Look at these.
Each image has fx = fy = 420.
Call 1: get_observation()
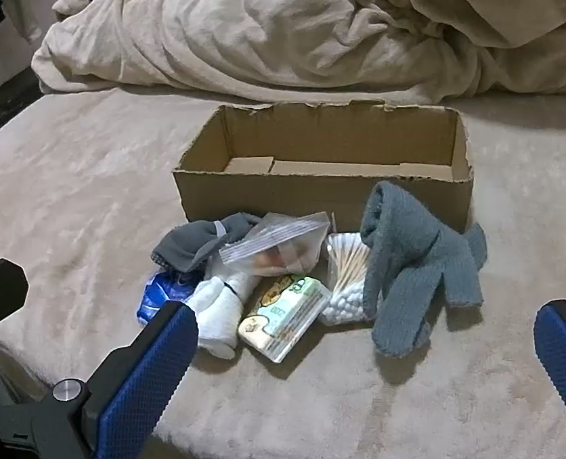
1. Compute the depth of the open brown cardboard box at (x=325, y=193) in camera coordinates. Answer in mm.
328
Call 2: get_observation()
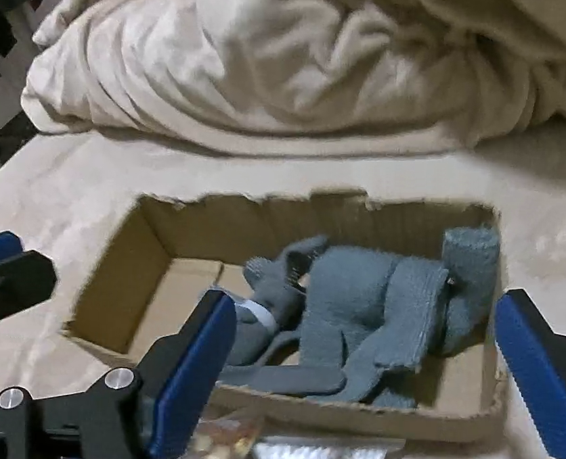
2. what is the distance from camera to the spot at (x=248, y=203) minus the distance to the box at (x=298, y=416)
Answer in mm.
81
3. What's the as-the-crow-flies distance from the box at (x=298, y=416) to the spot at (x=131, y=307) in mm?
167
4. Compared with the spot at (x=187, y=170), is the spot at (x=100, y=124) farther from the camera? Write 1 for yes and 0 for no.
1
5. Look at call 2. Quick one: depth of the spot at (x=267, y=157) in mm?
432
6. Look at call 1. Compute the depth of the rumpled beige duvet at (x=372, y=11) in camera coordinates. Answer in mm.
489
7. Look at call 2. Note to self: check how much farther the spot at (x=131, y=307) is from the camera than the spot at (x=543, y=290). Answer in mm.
78
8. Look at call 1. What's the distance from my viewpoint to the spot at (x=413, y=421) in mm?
246
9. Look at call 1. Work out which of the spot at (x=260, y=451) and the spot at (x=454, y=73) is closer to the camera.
spot at (x=260, y=451)
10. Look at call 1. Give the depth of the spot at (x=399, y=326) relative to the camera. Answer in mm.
255
